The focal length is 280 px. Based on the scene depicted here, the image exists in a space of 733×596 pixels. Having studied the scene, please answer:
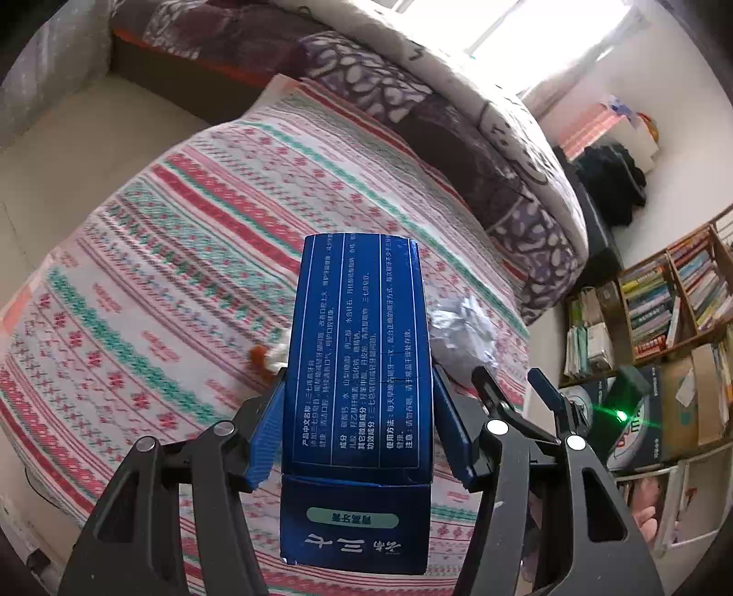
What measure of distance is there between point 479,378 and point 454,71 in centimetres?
59.0

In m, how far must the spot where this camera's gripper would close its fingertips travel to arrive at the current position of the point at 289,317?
0.145

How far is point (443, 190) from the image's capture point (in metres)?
0.454

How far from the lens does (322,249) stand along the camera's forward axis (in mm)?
131

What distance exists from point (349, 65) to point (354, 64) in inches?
0.40

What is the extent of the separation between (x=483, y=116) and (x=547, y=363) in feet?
3.108

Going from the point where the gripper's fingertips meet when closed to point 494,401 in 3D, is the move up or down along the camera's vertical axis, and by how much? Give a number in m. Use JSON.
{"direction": "down", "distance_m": 0.041}

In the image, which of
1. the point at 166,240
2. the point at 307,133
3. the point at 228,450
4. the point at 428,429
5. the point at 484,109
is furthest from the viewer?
the point at 484,109

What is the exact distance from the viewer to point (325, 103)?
0.401 m

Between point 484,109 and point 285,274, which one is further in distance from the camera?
point 484,109

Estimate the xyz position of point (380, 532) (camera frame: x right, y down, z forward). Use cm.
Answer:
(0.7, 8.3, 7.8)

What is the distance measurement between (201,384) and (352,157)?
13.72 inches

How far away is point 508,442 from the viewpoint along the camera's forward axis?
0.069m

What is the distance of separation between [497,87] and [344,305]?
1.444m

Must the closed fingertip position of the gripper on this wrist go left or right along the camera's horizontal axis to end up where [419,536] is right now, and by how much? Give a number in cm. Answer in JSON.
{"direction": "right", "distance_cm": 2.2}

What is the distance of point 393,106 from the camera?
41.5 centimetres

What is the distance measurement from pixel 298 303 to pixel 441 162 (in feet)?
1.504

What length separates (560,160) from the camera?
1537 mm

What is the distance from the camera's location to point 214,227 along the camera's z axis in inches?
9.74

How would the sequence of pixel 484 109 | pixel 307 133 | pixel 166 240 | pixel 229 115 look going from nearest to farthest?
1. pixel 166 240
2. pixel 307 133
3. pixel 484 109
4. pixel 229 115

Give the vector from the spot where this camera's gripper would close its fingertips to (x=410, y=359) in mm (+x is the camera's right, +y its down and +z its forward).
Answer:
(19, -13, -25)

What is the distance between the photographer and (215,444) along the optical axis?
6.6 centimetres

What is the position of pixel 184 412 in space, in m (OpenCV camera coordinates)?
(-0.142, 0.088, 0.183)

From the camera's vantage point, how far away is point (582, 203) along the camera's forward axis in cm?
115.2

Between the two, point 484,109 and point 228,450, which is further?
point 484,109

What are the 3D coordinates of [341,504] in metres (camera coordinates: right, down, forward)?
(-0.007, 0.072, 0.084)

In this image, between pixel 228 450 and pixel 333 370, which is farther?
pixel 333 370
